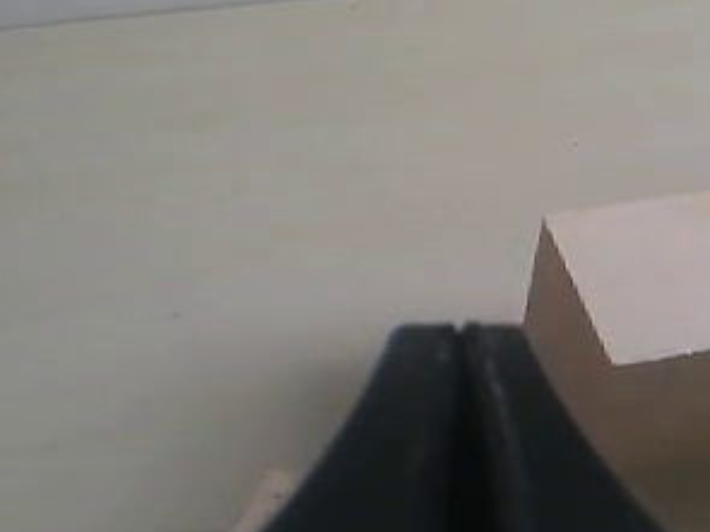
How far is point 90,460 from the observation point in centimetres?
50.1

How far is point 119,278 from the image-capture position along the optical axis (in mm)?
563

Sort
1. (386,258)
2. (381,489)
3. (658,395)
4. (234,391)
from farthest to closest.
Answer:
(386,258) > (234,391) > (658,395) > (381,489)

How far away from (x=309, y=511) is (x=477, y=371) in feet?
0.09

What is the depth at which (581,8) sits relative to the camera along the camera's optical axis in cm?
71.7

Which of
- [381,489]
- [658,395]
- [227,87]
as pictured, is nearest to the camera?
[381,489]

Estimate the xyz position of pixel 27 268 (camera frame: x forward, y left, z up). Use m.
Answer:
(0.566, 0.149, 0.000)

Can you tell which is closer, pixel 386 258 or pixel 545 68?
pixel 386 258

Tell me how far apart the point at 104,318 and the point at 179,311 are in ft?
0.10

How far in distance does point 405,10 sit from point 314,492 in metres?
0.65

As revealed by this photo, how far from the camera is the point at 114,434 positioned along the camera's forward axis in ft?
1.67

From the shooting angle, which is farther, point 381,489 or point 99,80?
point 99,80

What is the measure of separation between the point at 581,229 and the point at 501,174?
138 mm

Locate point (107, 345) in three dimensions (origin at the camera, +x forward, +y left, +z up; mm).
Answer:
(538, 107, -33)

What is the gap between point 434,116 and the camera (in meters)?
0.64

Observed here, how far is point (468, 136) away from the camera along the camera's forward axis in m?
0.64

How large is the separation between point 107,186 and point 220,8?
0.519ft

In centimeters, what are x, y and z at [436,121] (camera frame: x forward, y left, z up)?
(64.1, -4.4, 7.8)

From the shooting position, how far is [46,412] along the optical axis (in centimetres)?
51.5

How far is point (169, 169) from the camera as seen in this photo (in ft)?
2.01

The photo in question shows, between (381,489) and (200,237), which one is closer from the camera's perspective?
(381,489)

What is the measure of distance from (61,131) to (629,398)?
331 millimetres

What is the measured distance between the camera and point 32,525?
48.2 centimetres
